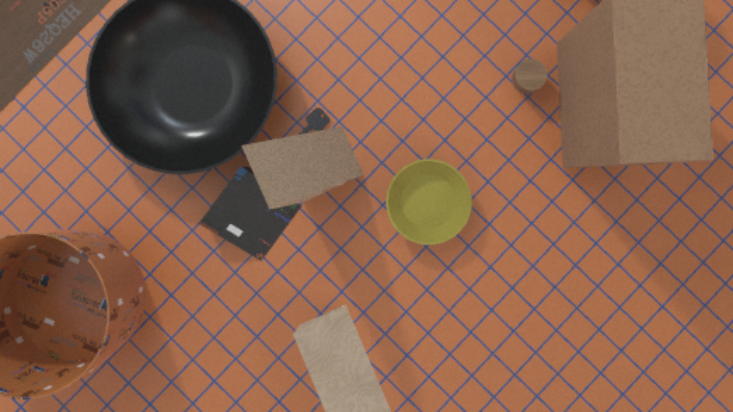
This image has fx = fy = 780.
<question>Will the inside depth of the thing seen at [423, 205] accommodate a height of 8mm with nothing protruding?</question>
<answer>yep</answer>
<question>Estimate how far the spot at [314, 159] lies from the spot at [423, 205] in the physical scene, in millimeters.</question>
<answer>136mm</answer>
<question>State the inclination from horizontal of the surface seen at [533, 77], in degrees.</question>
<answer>0 deg</answer>
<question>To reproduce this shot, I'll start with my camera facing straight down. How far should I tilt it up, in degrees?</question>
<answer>4 deg</answer>
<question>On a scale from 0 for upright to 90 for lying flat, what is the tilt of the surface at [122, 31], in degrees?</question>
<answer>36 deg</answer>
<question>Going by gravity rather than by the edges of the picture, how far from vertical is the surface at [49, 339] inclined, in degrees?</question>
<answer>90 deg</answer>
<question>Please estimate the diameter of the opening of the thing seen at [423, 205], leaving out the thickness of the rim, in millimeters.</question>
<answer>80mm</answer>
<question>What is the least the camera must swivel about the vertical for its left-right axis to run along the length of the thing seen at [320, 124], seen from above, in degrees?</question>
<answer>42 deg</answer>
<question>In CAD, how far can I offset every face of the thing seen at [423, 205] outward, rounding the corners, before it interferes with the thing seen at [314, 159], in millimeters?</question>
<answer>34mm</answer>
